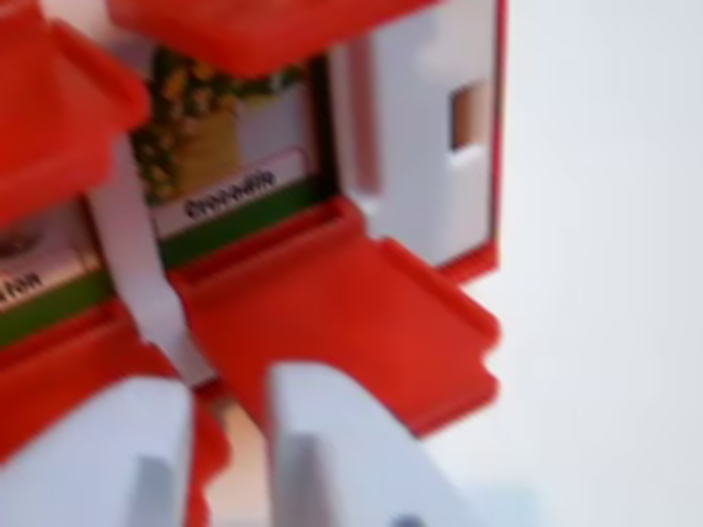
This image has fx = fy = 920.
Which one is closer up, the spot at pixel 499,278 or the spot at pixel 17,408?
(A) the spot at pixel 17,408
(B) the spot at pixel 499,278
(A) the spot at pixel 17,408
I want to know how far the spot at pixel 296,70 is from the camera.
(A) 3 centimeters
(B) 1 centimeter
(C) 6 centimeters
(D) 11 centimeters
(D) 11 centimeters
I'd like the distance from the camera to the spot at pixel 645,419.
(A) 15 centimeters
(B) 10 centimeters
(A) 15 centimeters
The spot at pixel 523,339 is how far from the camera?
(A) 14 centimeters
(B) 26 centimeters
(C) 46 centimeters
(A) 14 centimeters
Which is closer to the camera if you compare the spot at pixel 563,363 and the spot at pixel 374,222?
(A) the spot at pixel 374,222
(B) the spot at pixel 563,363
(A) the spot at pixel 374,222
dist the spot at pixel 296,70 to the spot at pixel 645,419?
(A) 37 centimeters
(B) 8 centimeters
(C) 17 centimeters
(B) 8 centimeters
